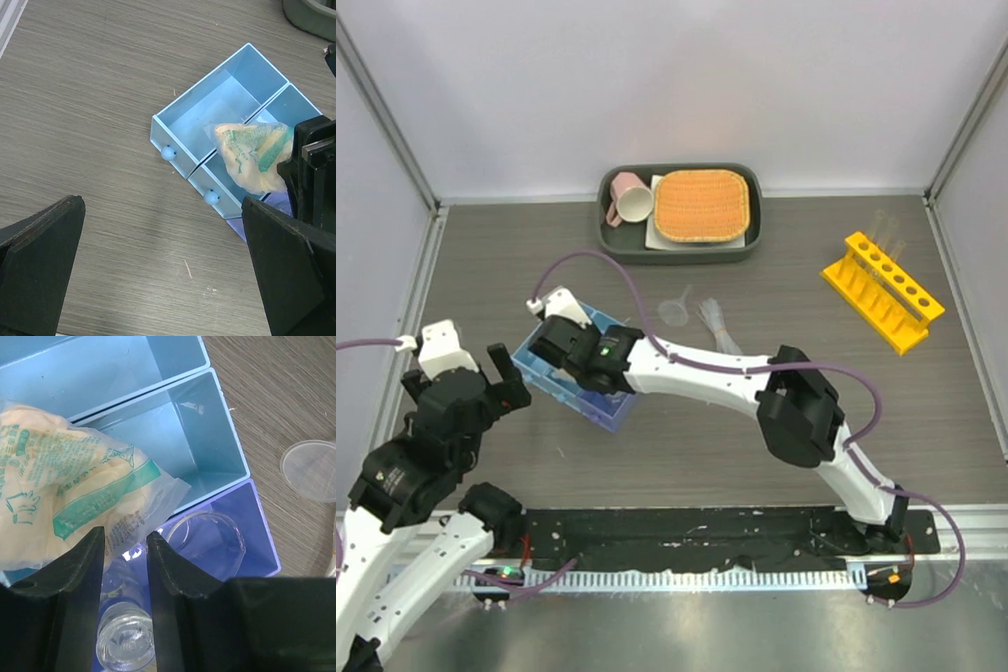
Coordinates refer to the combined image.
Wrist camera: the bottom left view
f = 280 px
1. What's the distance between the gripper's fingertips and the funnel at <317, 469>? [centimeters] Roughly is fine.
Distance from the claw tips to the funnel at <317, 469> is estimated at 24 cm.
